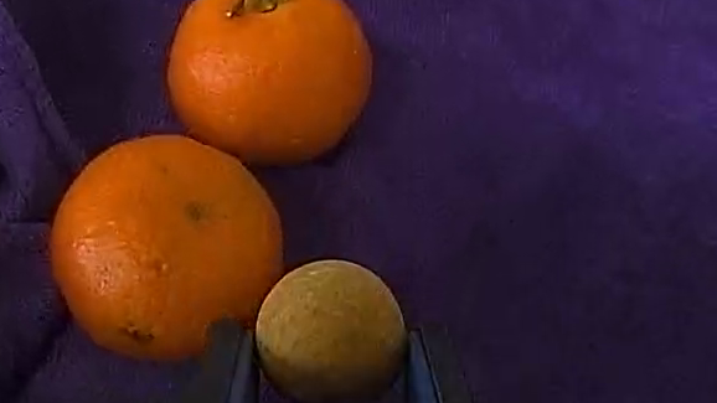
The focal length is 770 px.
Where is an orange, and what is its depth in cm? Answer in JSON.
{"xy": [165, 234], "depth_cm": 12.0}
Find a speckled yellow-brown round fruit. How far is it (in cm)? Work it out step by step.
Pixel: (330, 319)
Opposite edges: (317, 261), (342, 401)
Size in pixels = √((342 − 317)² + (401 − 261)²) = 142 px
Physical size ≈ 2.2 cm
Depth = focal length × physical size ÷ size in pixels = 770 × 2.2 ÷ 142 = 11.9 cm
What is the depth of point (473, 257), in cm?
15.9
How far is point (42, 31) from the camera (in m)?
0.151
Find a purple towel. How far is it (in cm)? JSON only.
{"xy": [620, 161], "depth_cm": 18.2}
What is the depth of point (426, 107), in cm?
18.2
